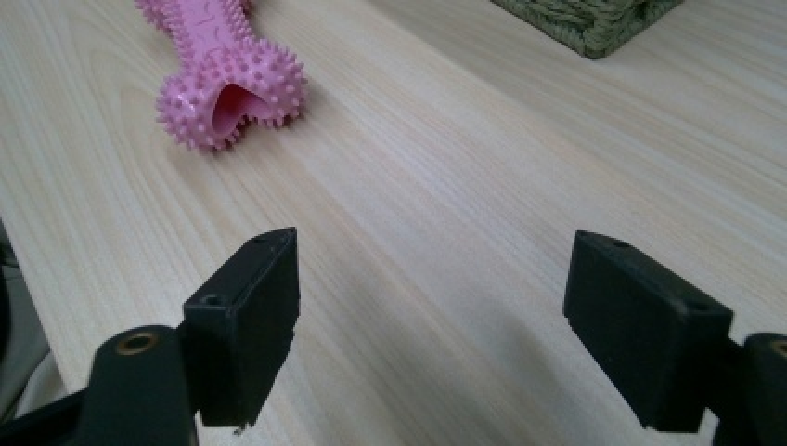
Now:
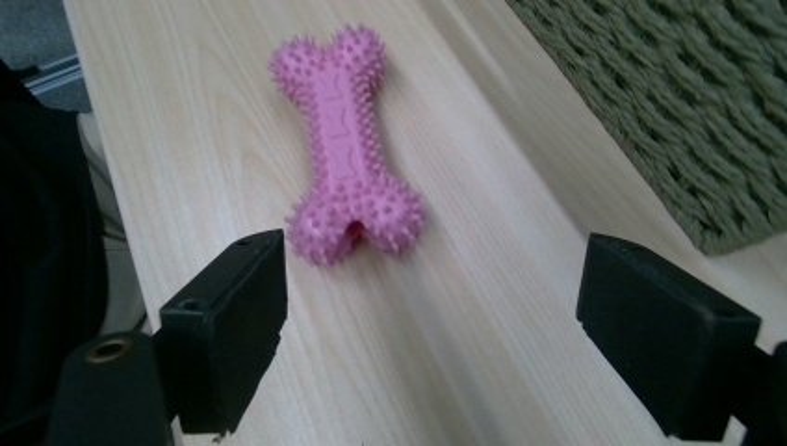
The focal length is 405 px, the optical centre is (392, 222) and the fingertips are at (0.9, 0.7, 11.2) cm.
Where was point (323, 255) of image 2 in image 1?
[205, 133]
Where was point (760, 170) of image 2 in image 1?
out of view
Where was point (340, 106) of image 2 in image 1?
[204, 1]
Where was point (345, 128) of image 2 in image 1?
[209, 14]
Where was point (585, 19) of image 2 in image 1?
out of view
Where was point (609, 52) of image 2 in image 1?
out of view
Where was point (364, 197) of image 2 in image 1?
[233, 59]
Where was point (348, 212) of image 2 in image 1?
[218, 76]
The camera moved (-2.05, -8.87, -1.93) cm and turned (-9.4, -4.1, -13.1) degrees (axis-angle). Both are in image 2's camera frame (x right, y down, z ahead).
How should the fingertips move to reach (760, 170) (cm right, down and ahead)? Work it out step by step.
Same point in image 1: out of view, so can't triangulate
Estimated depth ≈ 14.0 cm
Right of the camera = (x - centre x) * depth / focal length = (760 - 392) * 14.0 / 405 = 12.7 cm
Down from the camera = (y - centre y) * depth / focal length = (170 - 222) * 14.0 / 405 = -1.8 cm
From the fingertips = (right, down, depth) - fingertips = (12.7, -1.8, 14.0) - (0.9, 0.7, 11.2) = (11.8, -2.5, 2.8) cm
Between the fingers? no
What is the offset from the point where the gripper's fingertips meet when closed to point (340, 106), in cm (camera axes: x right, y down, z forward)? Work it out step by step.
Same point in image 1: (204, 1)
Lens distortion: small
Without the rotation = (204, 1) rotated by (9.4, 4.1, 13.1) degrees = (285, -125)
Shift in y = -125 - 106 = -231 px
Pixels from centre = -125 - 222 = -347 px
Depth = (focal length * move down - pixels from centre * move ahead) / shift = (405 * (-8.87) - (-347) * (-1.93)) / (-231) = (-3592.35 - 669.71) / (-231) = -4262.06 / (-231) = 18.5 cm
Right of the camera = (x - centre x) * depth / focal length = (340 - 392) * 18.5 / 405 = -2.4 cm
Down from the camera = (y - centre y) * depth / focal length = (106 - 222) * 18.5 / 405 = -5.3 cm
From the fingertips = (right, down, depth) - fingertips = (-2.4, -5.3, 18.5) - (0.9, 0.7, 11.2) = (-3.3, -6.0, 7.3) cm
Between the fingers? no
